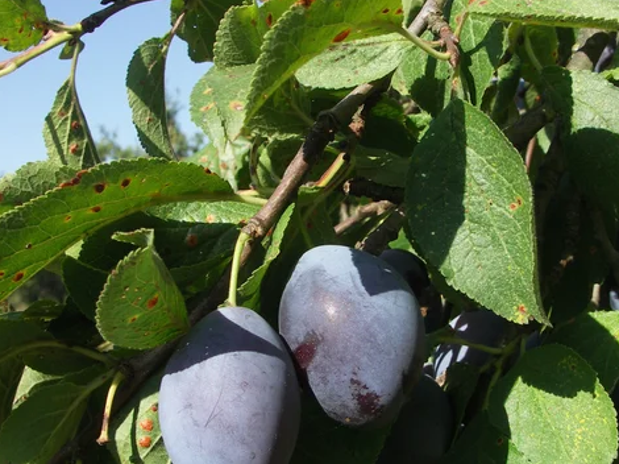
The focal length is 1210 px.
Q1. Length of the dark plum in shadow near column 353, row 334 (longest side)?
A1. 43 mm

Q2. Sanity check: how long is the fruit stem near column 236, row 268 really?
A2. 18 mm

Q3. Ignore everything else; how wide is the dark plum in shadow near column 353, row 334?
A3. 30 mm

